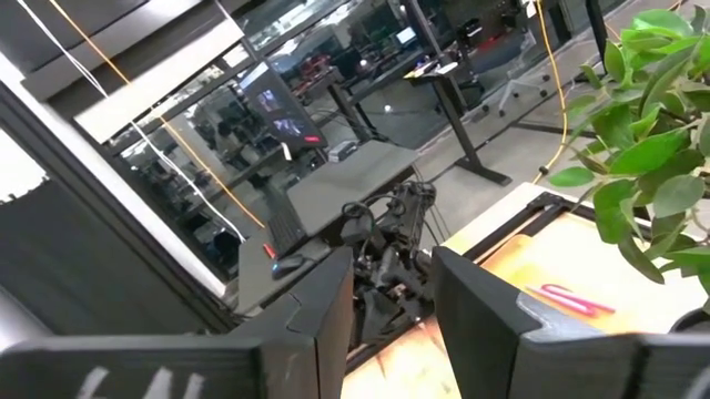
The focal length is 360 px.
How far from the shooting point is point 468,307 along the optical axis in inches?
3.05

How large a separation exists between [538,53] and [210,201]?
3820 millimetres

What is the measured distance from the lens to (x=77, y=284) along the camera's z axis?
254.2cm

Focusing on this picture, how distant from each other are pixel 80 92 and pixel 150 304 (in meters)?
1.842

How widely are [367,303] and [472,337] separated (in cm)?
56.6

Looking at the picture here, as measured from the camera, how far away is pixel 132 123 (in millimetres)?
3282

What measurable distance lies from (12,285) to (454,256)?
328.8 cm

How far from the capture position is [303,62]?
359.9cm

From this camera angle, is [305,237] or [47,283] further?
[47,283]

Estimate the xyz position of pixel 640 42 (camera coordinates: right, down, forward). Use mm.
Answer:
(197, -111, 252)

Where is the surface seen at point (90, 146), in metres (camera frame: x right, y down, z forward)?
(-2.486, -0.480, 3.250)

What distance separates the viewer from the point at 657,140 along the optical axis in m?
0.207

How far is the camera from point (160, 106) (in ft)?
10.881

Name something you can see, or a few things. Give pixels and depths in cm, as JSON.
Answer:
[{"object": "pink pen", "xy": [571, 296], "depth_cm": 63.9}]

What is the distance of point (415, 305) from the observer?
79.9 centimetres

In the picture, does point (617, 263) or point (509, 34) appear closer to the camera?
point (617, 263)

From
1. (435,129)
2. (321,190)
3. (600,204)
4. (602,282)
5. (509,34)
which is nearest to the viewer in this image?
(600,204)

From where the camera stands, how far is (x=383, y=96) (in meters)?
4.052
